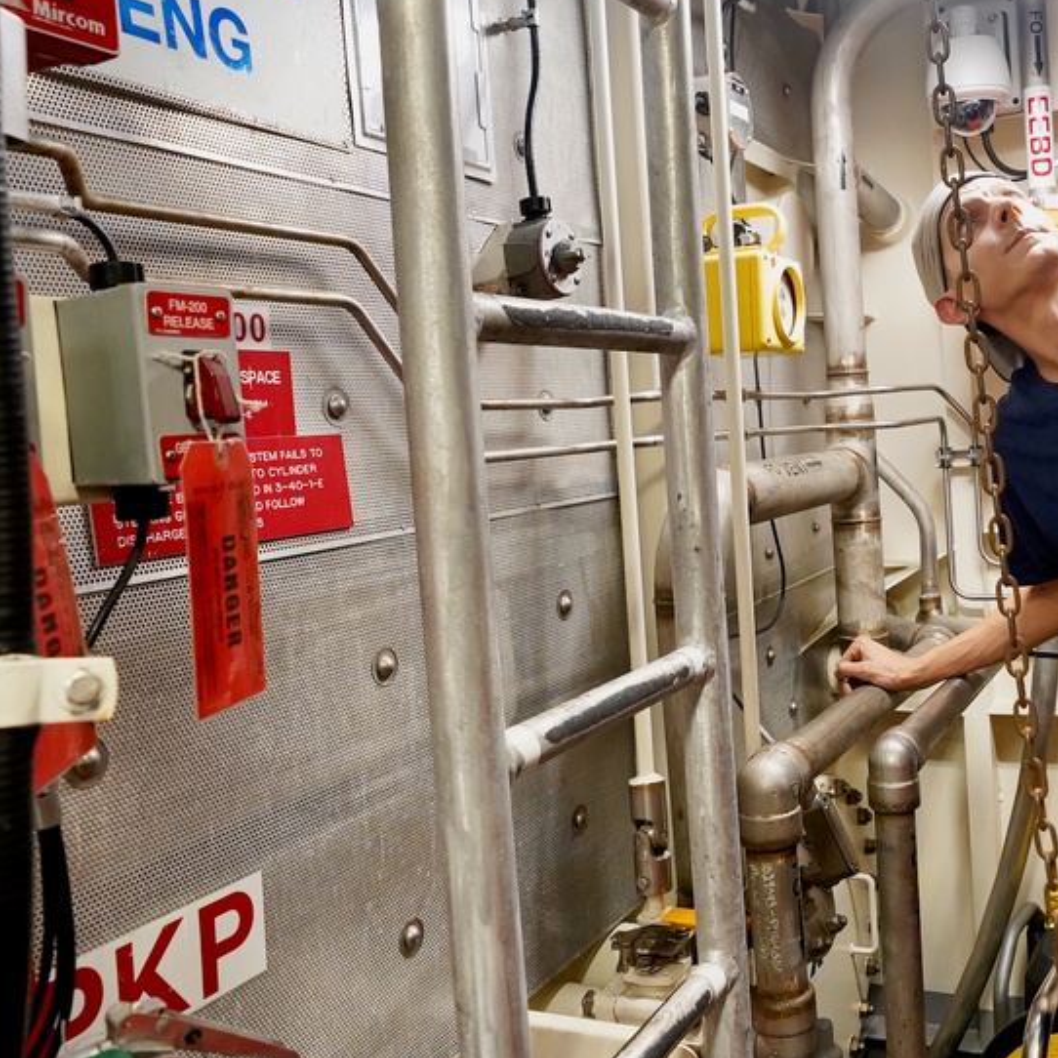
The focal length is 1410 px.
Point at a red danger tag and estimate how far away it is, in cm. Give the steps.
Pixel: (53, 625)
Opposite edges: (36, 455), (63, 773)
Size in the image = sqrt((63 - 36)^2 + (773 - 455)^2) = 319 px
Physical size ≈ 21.4 cm
Depth = focal length * physical size / size in the image = 1410 * 21.4 / 319 = 94.6 cm
